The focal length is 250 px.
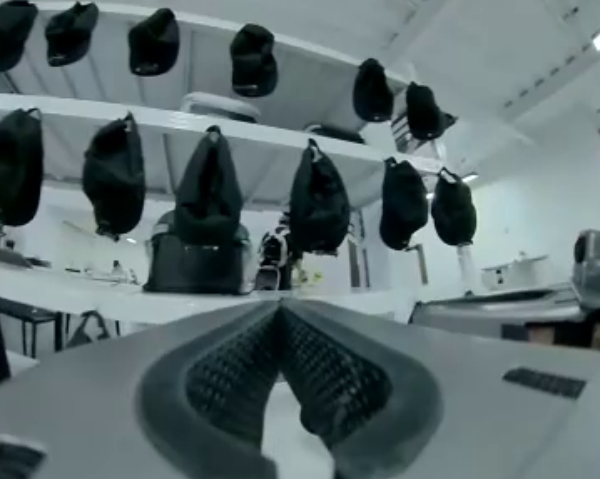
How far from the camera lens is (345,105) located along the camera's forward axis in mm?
1057

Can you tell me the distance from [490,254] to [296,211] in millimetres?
4728

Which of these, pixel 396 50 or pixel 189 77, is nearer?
pixel 189 77

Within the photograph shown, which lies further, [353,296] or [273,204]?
[273,204]

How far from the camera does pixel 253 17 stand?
1369 mm

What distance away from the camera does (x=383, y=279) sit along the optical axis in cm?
123.3

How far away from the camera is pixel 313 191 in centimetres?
54.9

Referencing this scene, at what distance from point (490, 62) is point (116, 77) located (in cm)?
305.3

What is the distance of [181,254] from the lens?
647 mm

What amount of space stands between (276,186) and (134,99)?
2.601ft

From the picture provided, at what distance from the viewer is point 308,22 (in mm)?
1467

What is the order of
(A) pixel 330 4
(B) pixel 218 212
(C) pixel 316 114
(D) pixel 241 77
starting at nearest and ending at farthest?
1. (B) pixel 218 212
2. (D) pixel 241 77
3. (C) pixel 316 114
4. (A) pixel 330 4

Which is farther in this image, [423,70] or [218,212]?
[423,70]

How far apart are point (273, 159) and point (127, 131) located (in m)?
0.417

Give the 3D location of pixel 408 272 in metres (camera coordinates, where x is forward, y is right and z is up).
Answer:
(1.258, 0.543, -0.180)

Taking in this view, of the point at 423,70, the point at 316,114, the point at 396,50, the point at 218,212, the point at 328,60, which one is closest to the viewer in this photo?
the point at 218,212

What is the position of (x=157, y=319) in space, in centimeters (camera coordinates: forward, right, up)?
(42.3, -25.1, -15.6)

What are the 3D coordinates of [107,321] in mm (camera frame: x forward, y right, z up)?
(385, -335, -164)

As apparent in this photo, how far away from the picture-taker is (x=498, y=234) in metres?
3.815

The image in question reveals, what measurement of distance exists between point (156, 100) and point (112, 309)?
0.977 m

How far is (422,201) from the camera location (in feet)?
2.039

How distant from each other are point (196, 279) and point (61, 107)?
1.806 ft

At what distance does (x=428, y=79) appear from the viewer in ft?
6.712
